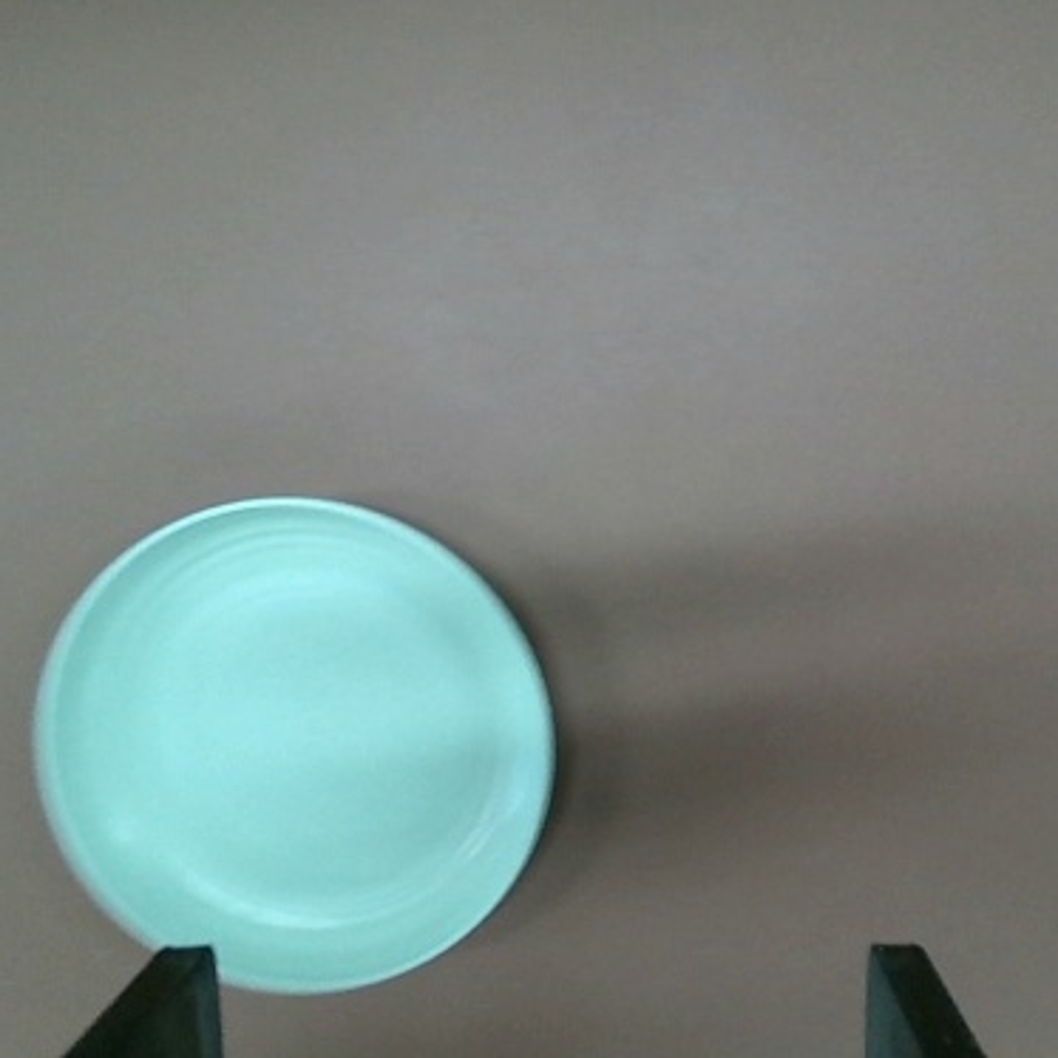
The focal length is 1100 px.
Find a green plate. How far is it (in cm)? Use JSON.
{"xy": [296, 738], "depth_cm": 44.3}
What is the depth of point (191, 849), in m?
0.446
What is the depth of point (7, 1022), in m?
0.465
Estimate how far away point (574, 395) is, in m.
0.434
